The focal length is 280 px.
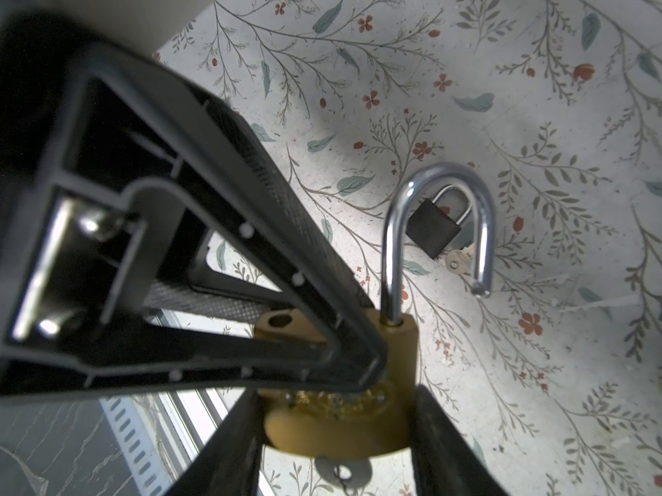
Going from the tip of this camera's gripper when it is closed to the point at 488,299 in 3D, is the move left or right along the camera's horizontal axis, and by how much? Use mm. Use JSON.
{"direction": "right", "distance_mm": 108}

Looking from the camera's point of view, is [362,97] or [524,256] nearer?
[524,256]

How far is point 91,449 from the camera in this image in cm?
30.2

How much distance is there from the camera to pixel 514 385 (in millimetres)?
184

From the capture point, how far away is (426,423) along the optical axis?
0.234 ft

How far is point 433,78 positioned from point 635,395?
0.769 ft

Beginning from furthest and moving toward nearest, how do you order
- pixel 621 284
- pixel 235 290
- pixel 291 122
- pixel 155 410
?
1. pixel 155 410
2. pixel 291 122
3. pixel 621 284
4. pixel 235 290

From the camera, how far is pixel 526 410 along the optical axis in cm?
18.1

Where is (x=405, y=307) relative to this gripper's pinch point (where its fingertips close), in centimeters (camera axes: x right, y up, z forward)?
(5.4, 0.7, 11.3)

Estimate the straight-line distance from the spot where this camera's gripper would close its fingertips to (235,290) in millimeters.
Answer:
49

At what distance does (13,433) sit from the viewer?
0.342 meters

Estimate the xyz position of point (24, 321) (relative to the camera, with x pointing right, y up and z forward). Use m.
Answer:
(-0.057, -0.013, 0.054)

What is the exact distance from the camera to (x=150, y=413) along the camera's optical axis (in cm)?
28.0

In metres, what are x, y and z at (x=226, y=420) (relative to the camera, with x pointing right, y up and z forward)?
(-0.026, -0.041, 0.072)

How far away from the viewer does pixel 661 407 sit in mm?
159

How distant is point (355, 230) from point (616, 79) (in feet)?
0.636

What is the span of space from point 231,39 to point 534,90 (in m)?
0.268

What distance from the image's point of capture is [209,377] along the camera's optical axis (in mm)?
69

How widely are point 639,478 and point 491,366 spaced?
3.61 inches

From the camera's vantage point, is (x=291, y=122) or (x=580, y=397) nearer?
(x=580, y=397)

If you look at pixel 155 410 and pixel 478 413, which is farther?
pixel 155 410

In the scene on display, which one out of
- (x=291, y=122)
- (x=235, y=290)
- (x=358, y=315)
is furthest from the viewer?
(x=291, y=122)

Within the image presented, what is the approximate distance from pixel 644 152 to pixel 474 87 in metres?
0.110

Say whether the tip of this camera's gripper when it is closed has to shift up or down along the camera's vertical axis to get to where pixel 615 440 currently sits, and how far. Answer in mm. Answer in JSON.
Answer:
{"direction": "down", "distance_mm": 60}

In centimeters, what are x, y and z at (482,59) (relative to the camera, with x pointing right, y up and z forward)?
(11.1, 13.0, 19.9)

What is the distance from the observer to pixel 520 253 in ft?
0.609

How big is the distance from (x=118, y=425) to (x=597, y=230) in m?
0.441
